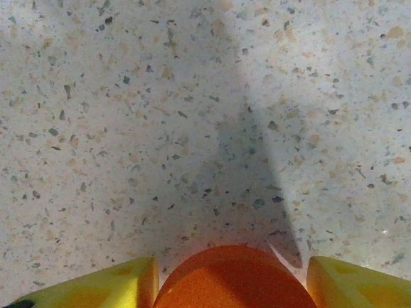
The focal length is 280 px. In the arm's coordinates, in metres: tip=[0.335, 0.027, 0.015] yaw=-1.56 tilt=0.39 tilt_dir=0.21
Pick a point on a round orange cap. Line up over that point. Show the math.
Round orange cap: pixel (234, 286)
Where the gripper would land: (232, 271)
Error right in the picture ≈ 0.002 m
Error up in the picture ≈ 0.004 m
Picture right, in the arm's axes = (cos(yaw), sin(yaw)) = (cos(-1.56), sin(-1.56)) = (0.011, -1.000)
Picture up, in the arm's axes = (-sin(yaw), cos(yaw)) = (1.000, 0.011)
Move = error right * picture right + error up * picture up = 0.002 * (0.011, -1.000) + 0.004 * (1.000, 0.011) = (0.004, -0.002) m
Goal = tip + move = (0.335, 0.027) + (0.004, -0.002) = (0.339, 0.025) m
Length of the move = sqrt(0.004^2 + (-0.002)^2) = 0.004 m
Lined up already (within 0.02 m)? 0.004 < 0.02, so yes
